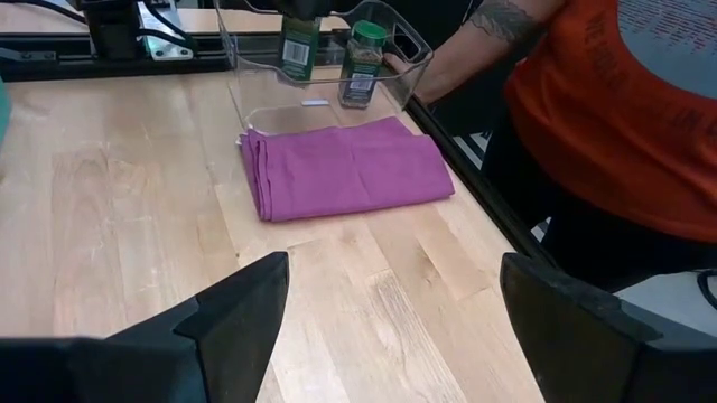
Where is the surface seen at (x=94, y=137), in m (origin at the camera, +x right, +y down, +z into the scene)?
(-0.292, -0.073, 0.394)

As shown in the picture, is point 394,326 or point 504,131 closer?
point 394,326

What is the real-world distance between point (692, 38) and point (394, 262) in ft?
1.251

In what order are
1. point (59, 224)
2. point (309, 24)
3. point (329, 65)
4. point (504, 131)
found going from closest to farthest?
point (59, 224) → point (309, 24) → point (329, 65) → point (504, 131)

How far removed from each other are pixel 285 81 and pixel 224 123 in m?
0.097

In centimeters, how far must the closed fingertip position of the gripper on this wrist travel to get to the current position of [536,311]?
4.0

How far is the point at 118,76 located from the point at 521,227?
54.1cm

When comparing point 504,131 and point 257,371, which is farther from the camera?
point 504,131

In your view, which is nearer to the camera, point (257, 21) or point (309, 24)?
point (309, 24)

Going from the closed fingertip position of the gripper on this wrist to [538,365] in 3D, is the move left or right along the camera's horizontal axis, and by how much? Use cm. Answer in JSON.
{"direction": "right", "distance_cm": 3.2}

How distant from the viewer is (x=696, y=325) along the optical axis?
5.112ft

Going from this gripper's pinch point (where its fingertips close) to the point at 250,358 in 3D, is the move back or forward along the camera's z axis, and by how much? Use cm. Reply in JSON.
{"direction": "back", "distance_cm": 3.1}

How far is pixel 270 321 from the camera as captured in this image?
89 millimetres

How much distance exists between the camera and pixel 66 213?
13.06 inches

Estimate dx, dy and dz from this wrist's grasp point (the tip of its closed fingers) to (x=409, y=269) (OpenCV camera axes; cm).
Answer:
(4.0, 5.0, 27.0)

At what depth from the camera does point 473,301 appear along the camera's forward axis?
14.62 inches

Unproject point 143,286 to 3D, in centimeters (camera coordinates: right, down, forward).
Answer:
(-18.5, 7.0, 30.7)

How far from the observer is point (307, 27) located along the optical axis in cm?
41.0

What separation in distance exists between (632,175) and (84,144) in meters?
0.653

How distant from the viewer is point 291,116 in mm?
489

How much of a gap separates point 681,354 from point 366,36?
1.530ft

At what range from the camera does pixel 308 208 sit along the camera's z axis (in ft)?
1.256

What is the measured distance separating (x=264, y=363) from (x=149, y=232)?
1.006ft

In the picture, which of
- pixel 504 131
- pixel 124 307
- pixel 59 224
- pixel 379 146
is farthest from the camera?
pixel 504 131

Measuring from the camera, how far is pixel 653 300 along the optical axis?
159.8 cm

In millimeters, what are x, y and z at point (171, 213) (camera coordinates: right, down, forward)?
(-187, 9, 357)

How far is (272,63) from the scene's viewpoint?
0.554m
